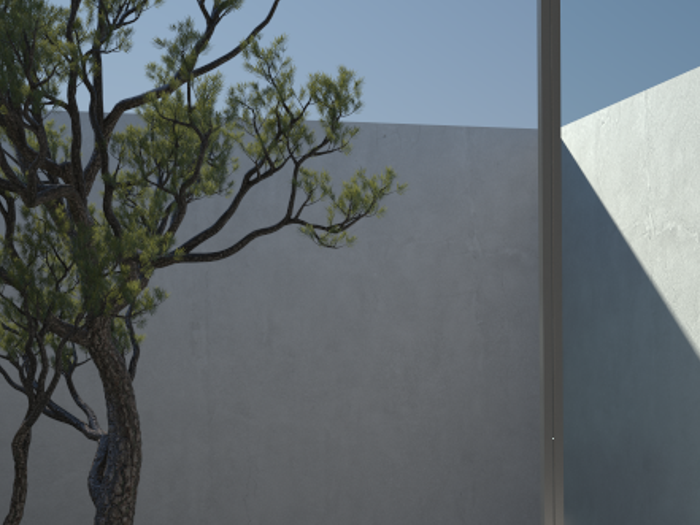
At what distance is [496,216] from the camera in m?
9.14

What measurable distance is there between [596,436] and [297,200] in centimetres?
604

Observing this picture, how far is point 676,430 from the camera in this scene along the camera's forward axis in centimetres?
293

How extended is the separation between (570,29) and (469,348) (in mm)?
6180

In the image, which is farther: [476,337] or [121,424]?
[476,337]

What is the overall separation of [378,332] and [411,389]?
423 mm

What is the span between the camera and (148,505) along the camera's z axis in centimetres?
841

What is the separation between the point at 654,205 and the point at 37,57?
2191 millimetres

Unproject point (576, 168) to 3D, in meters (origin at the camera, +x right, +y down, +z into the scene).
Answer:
(0.46, -0.19, 2.91)

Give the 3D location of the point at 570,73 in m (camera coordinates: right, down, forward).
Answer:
(0.45, -0.38, 2.93)

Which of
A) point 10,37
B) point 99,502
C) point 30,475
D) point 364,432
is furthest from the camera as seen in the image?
point 364,432

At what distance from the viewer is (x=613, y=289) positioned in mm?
2914

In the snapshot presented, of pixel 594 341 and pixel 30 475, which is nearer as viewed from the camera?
pixel 594 341

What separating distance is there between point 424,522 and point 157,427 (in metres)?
1.81

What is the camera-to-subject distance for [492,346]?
9.06 meters

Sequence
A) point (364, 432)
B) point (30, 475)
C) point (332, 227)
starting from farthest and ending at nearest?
point (364, 432), point (30, 475), point (332, 227)

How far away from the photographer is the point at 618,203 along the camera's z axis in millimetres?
2932

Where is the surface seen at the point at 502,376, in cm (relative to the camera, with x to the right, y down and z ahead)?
(99, 74, 906)

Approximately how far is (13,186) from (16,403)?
12.5 ft

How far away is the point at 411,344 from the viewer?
8.92 m

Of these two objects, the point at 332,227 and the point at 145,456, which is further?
the point at 145,456

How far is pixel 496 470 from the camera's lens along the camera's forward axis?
9.00 m

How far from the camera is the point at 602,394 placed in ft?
9.47
